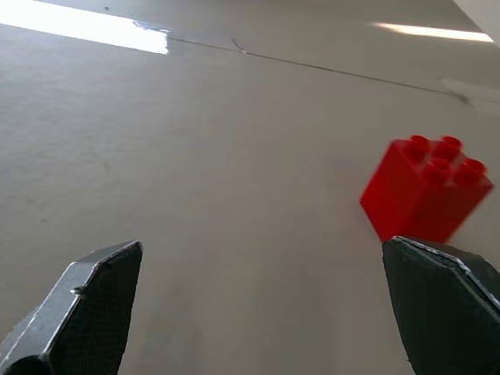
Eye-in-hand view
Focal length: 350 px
Grasp planning: width of the red cube at column 427, row 188?
A. 0.121m
B. 0.081m
C. 0.182m
D. 0.054m
D
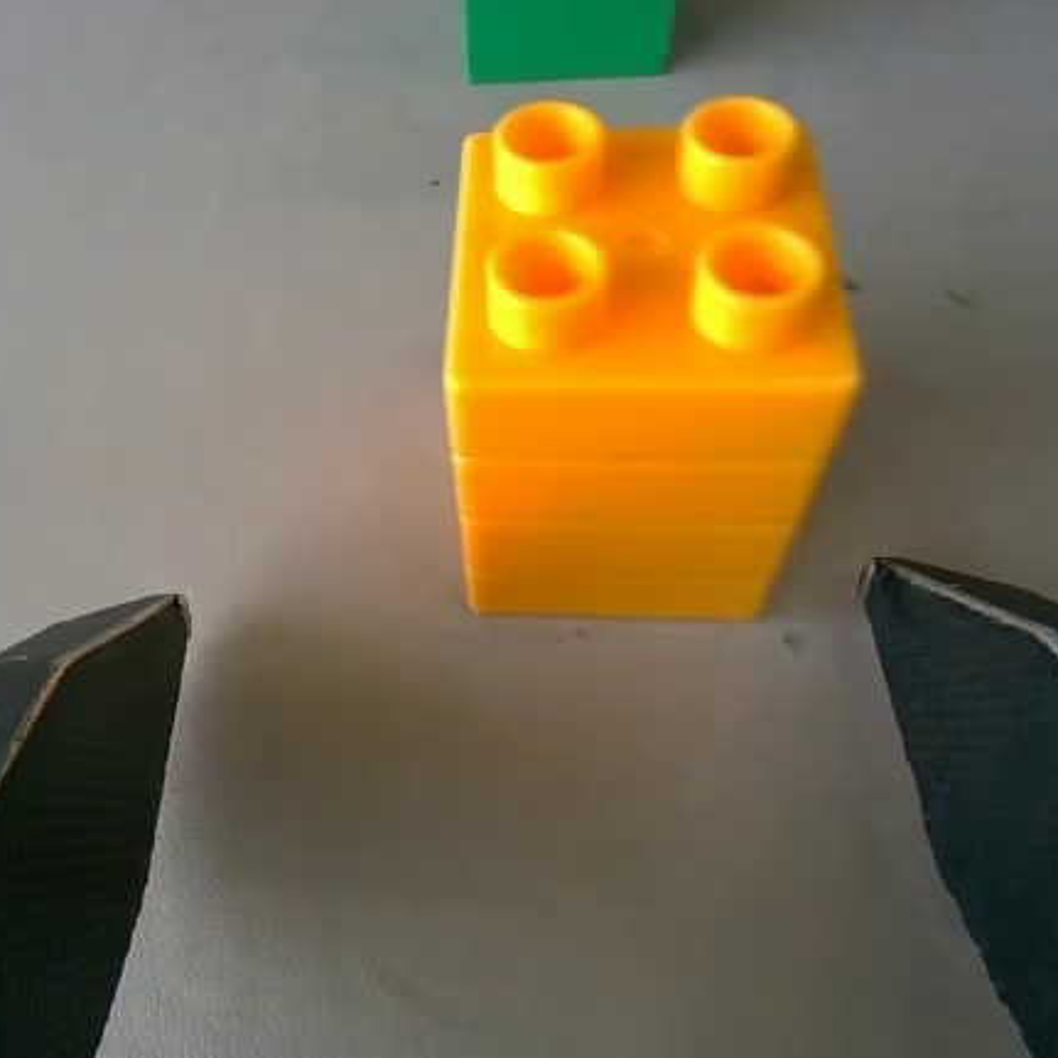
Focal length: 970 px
Grasp planning: width of the yellow cube at column 649, row 369?
A. 0.032m
B. 0.020m
A
